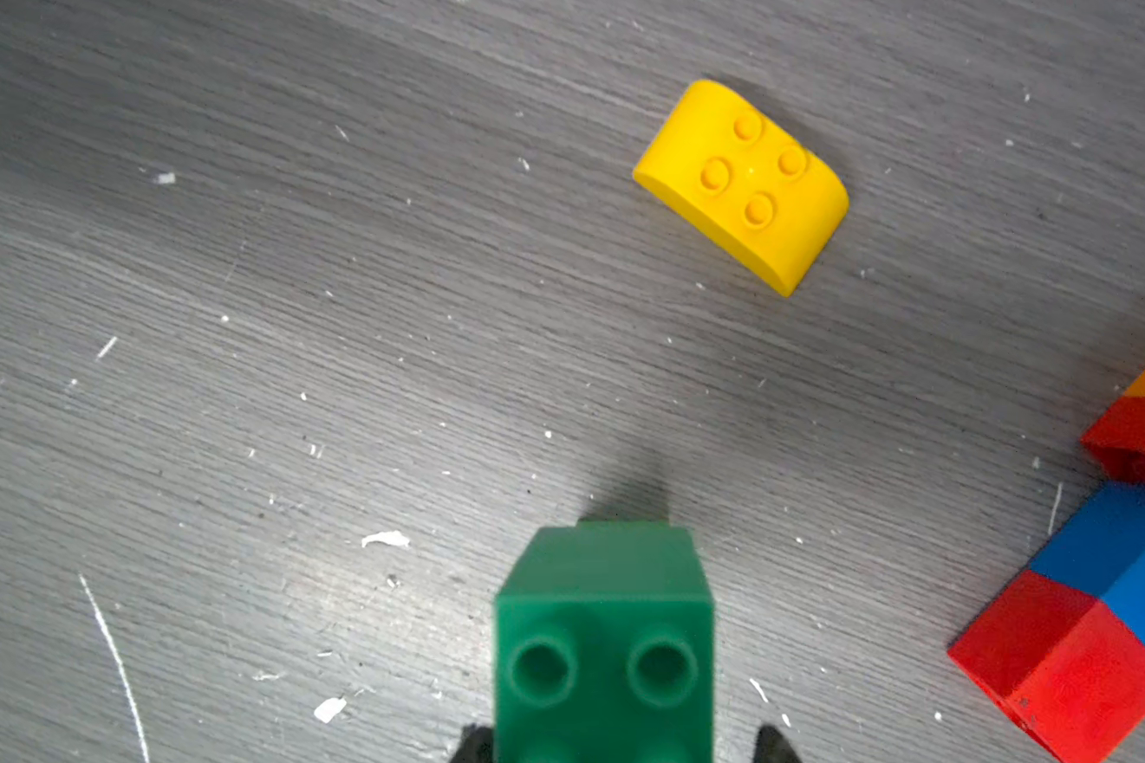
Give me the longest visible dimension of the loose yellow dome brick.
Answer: 0.058 m
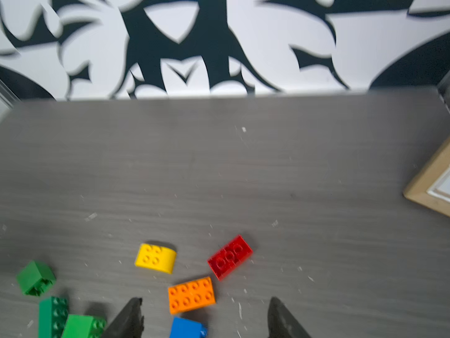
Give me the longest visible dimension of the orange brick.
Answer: 0.062 m
